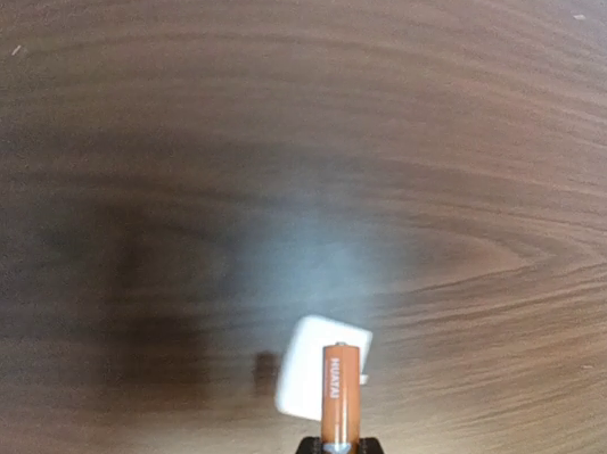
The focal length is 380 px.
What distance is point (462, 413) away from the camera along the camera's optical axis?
187mm

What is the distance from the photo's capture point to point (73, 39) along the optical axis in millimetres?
214

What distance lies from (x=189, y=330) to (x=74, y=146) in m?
0.126

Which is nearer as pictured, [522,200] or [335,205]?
[335,205]

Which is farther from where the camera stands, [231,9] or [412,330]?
[231,9]

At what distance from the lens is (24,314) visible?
6.60 inches

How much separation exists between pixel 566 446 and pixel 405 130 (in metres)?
0.243

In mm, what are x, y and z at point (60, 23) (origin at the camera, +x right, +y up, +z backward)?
(-178, 150, -216)

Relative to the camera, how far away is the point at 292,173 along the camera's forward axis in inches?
8.20

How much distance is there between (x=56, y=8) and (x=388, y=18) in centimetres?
25.2

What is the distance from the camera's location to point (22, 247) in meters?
0.176

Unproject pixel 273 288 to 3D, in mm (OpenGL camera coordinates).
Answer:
(-15, -31, -191)

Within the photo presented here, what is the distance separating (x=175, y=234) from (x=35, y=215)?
87mm

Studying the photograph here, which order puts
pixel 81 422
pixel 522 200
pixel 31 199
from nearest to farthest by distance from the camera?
pixel 81 422, pixel 31 199, pixel 522 200

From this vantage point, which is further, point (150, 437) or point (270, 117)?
point (270, 117)

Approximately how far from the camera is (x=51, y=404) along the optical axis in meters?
0.158

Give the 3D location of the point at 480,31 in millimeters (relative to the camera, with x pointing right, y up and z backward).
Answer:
(143, 167, -269)

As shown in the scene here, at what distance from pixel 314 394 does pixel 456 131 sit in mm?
184

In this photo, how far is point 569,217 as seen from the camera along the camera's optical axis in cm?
23.4

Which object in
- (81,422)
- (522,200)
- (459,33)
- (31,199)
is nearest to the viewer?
(81,422)

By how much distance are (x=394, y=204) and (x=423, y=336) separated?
76mm

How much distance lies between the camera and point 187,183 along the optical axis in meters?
0.199

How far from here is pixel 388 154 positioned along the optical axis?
221mm
